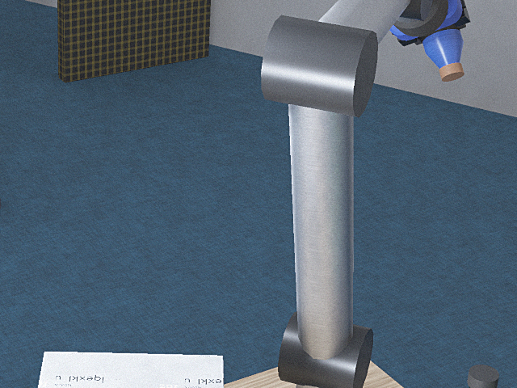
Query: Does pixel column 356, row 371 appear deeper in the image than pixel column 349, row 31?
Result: Yes.
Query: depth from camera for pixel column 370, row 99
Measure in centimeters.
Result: Roughly 413 cm.
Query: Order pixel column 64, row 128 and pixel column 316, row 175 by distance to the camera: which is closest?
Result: Pixel column 316, row 175.
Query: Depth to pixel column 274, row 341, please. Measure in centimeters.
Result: Roughly 291 cm.
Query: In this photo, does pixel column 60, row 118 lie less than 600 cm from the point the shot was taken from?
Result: Yes.
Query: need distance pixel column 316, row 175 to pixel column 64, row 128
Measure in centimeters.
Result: Roughly 262 cm.
